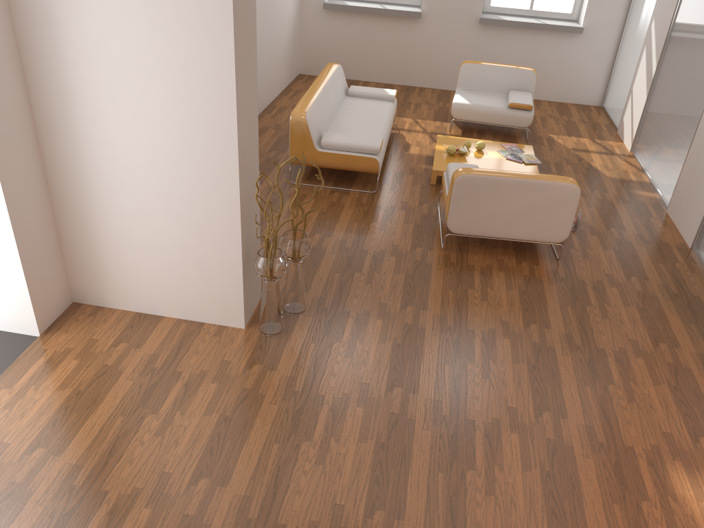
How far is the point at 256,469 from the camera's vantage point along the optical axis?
2832 mm

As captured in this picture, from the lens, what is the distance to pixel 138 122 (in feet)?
10.3

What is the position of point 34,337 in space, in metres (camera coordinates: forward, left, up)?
(4.68, 2.44, -0.57)

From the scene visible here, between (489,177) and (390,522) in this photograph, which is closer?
(390,522)

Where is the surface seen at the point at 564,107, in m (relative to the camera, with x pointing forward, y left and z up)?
(8.25, -2.87, 2.12)

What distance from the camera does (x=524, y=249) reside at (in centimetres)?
479

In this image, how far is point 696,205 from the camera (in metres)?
4.97

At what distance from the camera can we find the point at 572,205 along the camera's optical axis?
14.4 ft

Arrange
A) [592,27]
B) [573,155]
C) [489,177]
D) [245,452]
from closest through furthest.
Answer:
1. [245,452]
2. [489,177]
3. [573,155]
4. [592,27]

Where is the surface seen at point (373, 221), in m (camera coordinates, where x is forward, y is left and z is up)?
(5.05, -0.18, 0.36)

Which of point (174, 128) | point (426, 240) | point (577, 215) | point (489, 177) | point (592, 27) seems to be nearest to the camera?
point (174, 128)

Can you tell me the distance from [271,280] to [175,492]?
4.11 ft

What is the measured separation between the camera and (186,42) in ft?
9.45

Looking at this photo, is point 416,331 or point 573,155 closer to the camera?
point 416,331

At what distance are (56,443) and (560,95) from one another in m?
7.69

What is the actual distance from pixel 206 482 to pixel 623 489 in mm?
1935

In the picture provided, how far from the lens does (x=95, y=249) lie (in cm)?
360

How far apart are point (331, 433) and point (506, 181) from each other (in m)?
2.27

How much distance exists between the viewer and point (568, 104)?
841cm

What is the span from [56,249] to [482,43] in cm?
651

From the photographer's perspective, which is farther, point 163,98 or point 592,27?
point 592,27

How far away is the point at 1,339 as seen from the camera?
4305 mm

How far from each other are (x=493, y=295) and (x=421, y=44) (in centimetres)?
529
